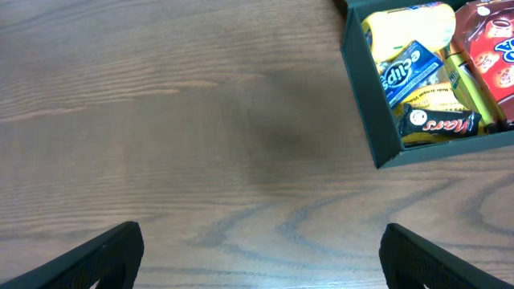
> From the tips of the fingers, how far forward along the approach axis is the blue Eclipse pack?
9.3 in
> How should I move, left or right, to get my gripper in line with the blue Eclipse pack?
right
